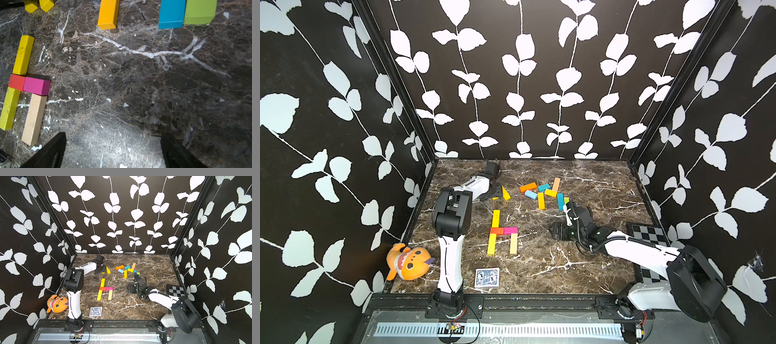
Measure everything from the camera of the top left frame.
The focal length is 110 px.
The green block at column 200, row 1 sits 7 in from the gripper's fingertips.
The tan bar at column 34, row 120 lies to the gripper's left.
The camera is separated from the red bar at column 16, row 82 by 10 in.
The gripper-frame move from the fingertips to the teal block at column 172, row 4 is 3 in right, 4 in up and 4 in forward.
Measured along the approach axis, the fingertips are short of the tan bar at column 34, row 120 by 3 in.
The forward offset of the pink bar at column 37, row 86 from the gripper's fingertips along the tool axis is 5 in.
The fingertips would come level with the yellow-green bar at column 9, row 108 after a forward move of 5 in.
